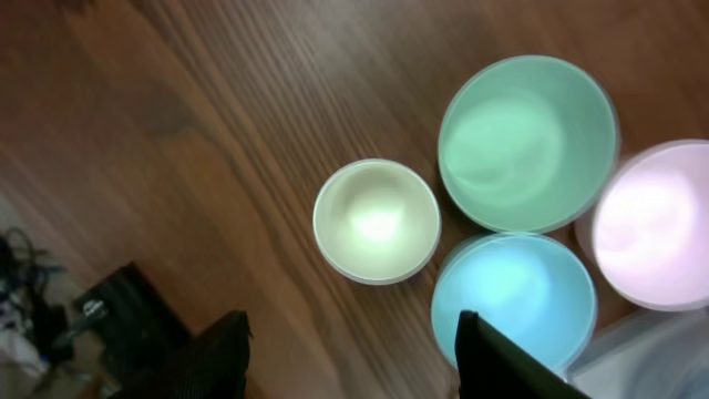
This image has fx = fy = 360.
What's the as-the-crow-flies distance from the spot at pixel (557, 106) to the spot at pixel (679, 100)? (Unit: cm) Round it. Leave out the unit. 10
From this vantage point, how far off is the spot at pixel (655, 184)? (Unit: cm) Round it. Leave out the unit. 25
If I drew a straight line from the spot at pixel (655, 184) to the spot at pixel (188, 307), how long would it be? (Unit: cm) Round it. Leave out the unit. 38
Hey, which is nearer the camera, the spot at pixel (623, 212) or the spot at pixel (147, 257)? spot at pixel (623, 212)
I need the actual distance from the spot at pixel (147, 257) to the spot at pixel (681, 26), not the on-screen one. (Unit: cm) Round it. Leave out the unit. 47
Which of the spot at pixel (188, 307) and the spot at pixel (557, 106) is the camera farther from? spot at pixel (188, 307)
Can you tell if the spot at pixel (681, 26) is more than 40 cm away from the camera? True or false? False
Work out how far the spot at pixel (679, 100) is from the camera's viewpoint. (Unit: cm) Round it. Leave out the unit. 28
